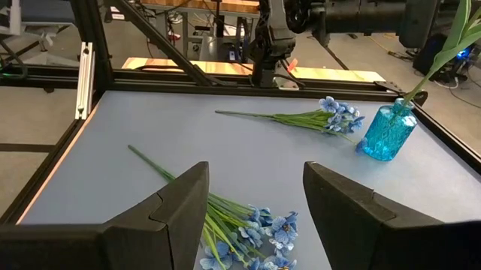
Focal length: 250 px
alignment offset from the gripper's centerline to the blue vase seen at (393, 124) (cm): right 24.7, then down 7.6
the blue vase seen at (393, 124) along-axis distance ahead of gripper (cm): 29.2
